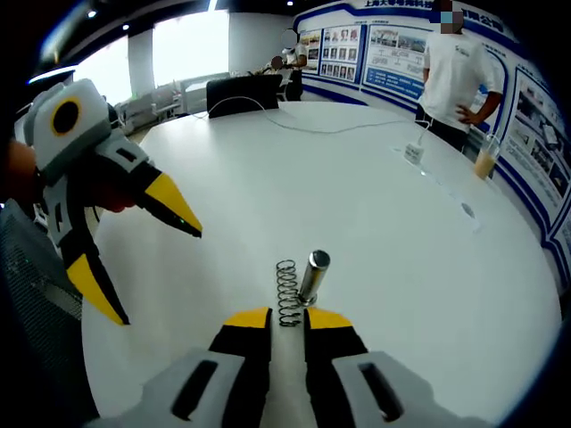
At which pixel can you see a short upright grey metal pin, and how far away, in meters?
(312, 275), 0.100 meters

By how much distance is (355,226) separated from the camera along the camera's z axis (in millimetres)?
193

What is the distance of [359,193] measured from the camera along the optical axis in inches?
9.22

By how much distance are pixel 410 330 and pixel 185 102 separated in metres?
1.85

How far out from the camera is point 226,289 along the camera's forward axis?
138 mm

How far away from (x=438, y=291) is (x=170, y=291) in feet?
0.83

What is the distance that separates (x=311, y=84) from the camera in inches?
127.52

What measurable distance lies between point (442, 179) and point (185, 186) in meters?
0.49

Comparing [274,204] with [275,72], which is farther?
[275,72]

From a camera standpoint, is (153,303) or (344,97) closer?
(153,303)

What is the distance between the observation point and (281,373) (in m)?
0.10

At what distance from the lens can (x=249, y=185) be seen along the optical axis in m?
0.23

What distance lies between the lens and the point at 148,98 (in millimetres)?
2452

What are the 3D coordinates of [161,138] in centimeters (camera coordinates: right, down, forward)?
(-33.5, -21.6, 38.0)

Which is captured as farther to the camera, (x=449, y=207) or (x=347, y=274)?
(x=449, y=207)

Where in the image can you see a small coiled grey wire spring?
(285, 292)

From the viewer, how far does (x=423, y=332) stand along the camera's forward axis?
4.34 inches

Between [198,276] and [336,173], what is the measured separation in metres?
0.23

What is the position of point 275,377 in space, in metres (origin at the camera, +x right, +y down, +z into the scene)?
(-0.009, 0.106, 0.093)
